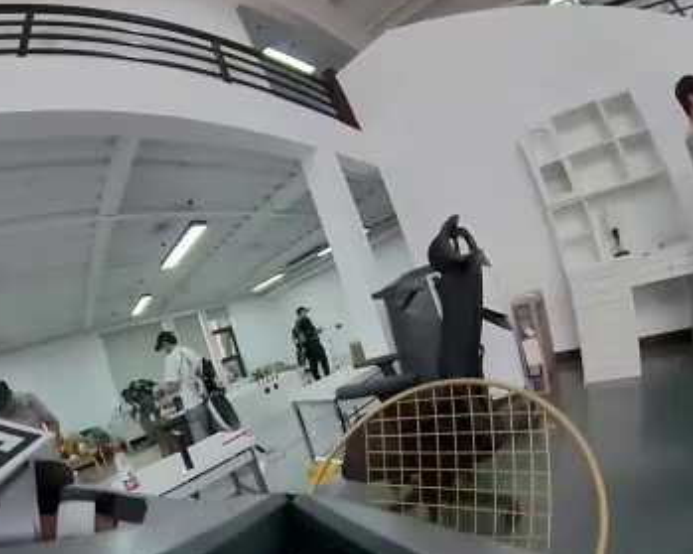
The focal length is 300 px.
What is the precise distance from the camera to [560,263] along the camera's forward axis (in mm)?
2231

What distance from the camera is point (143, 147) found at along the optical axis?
194.2 cm

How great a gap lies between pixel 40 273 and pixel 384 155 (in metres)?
4.056

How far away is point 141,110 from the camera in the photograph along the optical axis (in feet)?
4.693

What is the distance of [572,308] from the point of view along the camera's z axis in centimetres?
218.9

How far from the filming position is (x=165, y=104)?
156.7cm

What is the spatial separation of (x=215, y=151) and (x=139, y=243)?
1.656m

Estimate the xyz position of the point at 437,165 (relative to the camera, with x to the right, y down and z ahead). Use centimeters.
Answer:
(85.1, -104.3, 283.0)

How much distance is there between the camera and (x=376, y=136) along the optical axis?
3.221 meters

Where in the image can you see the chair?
[487, 465]

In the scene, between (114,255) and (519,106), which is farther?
(114,255)

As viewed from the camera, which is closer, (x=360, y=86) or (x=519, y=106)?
(x=519, y=106)

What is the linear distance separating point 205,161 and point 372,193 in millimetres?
2727

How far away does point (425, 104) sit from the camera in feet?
9.308

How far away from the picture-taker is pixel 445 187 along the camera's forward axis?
280.3 cm

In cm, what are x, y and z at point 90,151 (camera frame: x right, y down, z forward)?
(-170.4, -98.6, 164.1)

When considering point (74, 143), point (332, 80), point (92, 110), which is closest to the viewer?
point (92, 110)

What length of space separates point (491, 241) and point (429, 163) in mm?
917
